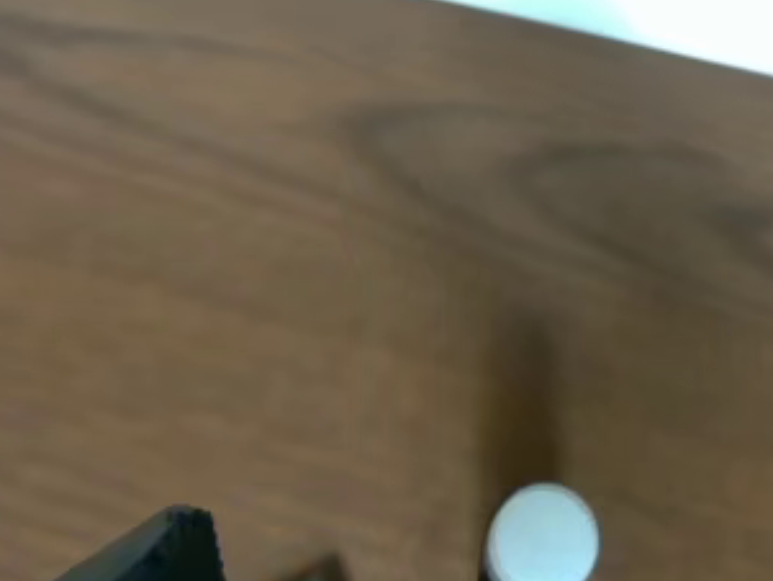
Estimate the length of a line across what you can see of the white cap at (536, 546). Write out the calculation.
Physical size ≈ 3.0 cm
Opposite edges: (486, 546), (597, 546)
Apparent size = 597 − 486 = 111 px
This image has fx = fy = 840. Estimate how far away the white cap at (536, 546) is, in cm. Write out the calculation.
Distance from the camera = focal length × physical size ÷ apparent size = 840 × 3.0 ÷ 111 = 22.7 cm
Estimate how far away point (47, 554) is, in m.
0.318
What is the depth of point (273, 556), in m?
0.324
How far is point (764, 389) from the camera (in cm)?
37.4
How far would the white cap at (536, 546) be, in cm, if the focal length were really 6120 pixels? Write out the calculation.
Distance from the camera = focal length × physical size ÷ apparent size = 6120 × 3.0 ÷ 111 = 165.4 cm
